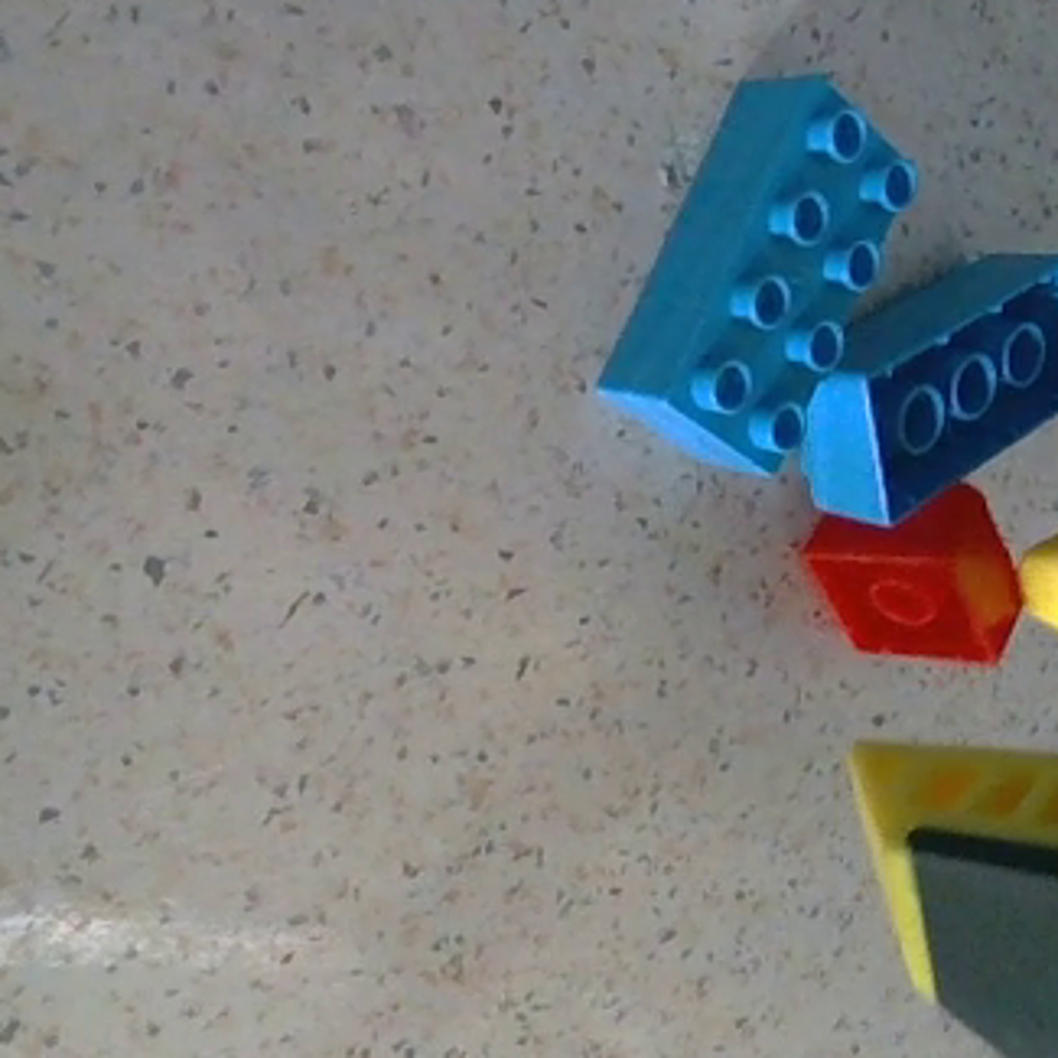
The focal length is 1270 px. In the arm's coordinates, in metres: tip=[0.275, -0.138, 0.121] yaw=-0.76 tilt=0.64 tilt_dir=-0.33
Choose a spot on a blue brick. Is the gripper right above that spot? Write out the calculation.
Blue brick: at (734, 330)
Spot straight below the gripper: (44, 621)
Gap right in the picture ~ 0.113 m
Gap up in the picture ~ 0.038 m
Picture right, in the arm's axes = (cos(yaw), sin(yaw)) = (cos(-0.76), sin(-0.76)) = (0.725, -0.689)
Picture up, in the arm's axes = (-sin(yaw), cos(yaw)) = (0.689, 0.725)
Move = gap right * picture right + gap up * picture up = 0.113 * (0.725, -0.689) + 0.038 * (0.689, 0.725) = (0.108, -0.050) m
New position = tip + move = (0.275, -0.138) + (0.108, -0.050) = (0.383, -0.188) m
Length of the move = sqrt(0.108**2 + (-0.050)**2) = 0.119 m
Lined up (within 0.02 m)? 0.119 >= 0.02, so no
